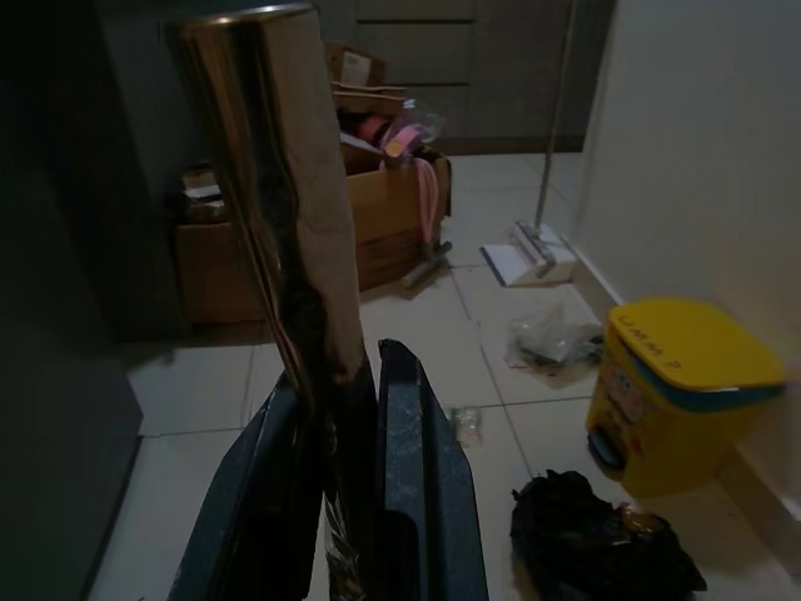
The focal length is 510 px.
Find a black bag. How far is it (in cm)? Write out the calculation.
Location: (607, 551)
Edges: (511, 535), (676, 535)
Span in the image = 676 − 511 = 165 px
Actual span ≈ 24.0 cm
Depth = focal length × actual span ÷ span in the image = 510 × 24.0 ÷ 165 = 74.2 cm
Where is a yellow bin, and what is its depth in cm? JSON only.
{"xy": [683, 395], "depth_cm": 72.9}
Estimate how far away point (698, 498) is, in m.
0.874
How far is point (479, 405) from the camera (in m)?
1.030
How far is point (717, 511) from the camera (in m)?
0.855
